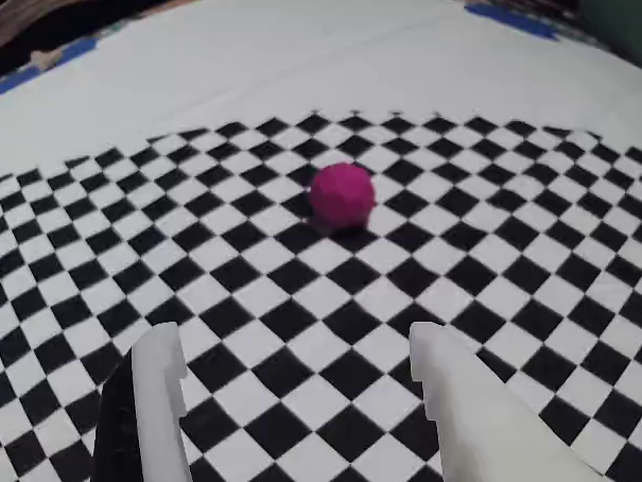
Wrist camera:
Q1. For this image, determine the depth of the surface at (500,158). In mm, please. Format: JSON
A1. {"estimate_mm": 349}

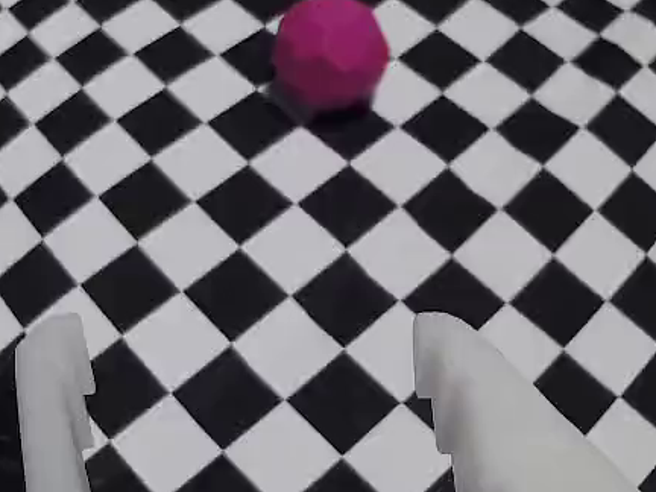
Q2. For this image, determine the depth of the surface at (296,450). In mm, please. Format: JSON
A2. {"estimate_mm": 196}

